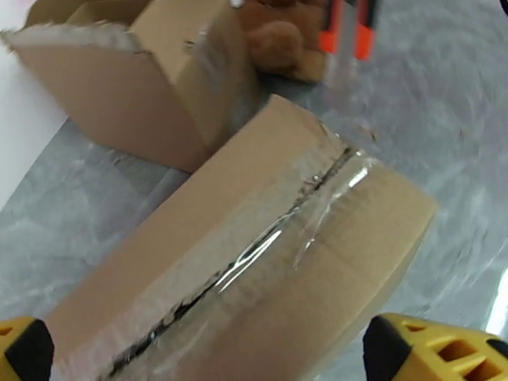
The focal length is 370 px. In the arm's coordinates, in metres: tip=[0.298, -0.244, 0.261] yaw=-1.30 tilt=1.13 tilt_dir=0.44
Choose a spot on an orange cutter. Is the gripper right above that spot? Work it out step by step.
Orange cutter: pixel (364, 43)
Going straight down, the gripper lands at: (273, 359)
Gap right in the picture ~ 0.075 m
Gap up in the picture ~ 0.148 m
Picture right, in the arm's axes = (cos(yaw), sin(yaw)) = (cos(-1.30), sin(-1.30)) = (0.267, -0.964)
Picture up, in the arm's axes = (-sin(yaw), cos(yaw)) = (0.964, 0.267)
Move = gap right * picture right + gap up * picture up = 0.075 * (0.267, -0.964) + 0.148 * (0.964, 0.267) = (0.163, -0.033) m
Target = tip + move = (0.298, -0.244) + (0.163, -0.033) = (0.461, -0.277) m
Distance to move = sqrt(0.163**2 + (-0.033)**2) = 0.166 m
Lined up (within 0.02 m)? 0.166 >= 0.02, so no
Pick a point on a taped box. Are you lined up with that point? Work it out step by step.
Taped box: pixel (263, 235)
Going straight down, the gripper lands at: (273, 359)
Gap right in the picture ~ -0.002 m
Gap up in the picture ~ 0.068 m
Picture right, in the arm's axes = (cos(yaw), sin(yaw)) = (cos(-1.30), sin(-1.30)) = (0.267, -0.964)
Picture up, in the arm's axes = (-sin(yaw), cos(yaw)) = (0.964, 0.267)
Move = gap right * picture right + gap up * picture up = -0.002 * (0.267, -0.964) + 0.068 * (0.964, 0.267) = (0.065, 0.020) m
Target = tip + move = (0.298, -0.244) + (0.065, 0.020) = (0.363, -0.224) m
Distance to move = sqrt(0.065**2 + 0.020**2) = 0.068 m
Lined up (within 0.02 m)? 0.068 >= 0.02, so no
